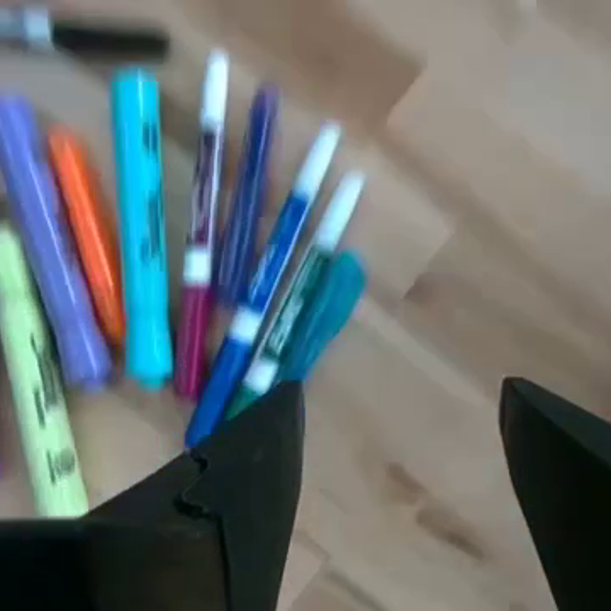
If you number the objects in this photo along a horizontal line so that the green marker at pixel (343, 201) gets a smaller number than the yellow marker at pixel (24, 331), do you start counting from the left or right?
Right.
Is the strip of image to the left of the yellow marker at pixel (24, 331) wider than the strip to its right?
No.
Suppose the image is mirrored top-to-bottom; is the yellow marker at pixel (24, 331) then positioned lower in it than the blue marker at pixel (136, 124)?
No.
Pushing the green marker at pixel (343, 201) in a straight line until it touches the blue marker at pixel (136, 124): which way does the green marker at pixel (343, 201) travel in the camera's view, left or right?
Left.
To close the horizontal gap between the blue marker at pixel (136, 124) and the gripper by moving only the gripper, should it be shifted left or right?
Left.
